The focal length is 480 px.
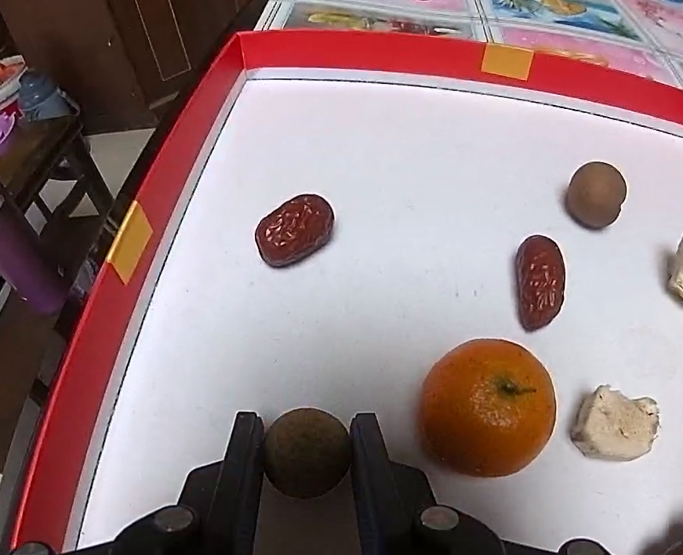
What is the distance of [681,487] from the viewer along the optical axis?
0.371ft

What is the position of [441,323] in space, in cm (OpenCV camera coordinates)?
(3.1, 1.4, 14.9)

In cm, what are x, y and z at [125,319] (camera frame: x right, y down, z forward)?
(-6.8, 1.3, 14.1)

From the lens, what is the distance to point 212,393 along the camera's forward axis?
0.446 feet

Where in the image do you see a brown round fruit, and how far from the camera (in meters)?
(306, 451), 0.107 meters

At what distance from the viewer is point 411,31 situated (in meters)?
0.29

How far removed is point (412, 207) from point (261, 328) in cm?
7.3

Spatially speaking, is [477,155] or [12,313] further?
[12,313]

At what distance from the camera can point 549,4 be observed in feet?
1.06

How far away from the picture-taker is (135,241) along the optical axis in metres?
0.14

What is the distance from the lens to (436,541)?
0.07 meters

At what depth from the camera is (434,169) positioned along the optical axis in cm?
19.1

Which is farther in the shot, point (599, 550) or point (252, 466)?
point (252, 466)

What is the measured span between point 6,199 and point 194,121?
1.145 ft

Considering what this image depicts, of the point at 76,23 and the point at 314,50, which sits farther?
the point at 76,23

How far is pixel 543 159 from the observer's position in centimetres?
19.7

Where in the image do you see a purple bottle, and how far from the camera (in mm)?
(5, 234), 405 mm

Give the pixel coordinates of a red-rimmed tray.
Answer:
(610, 69)
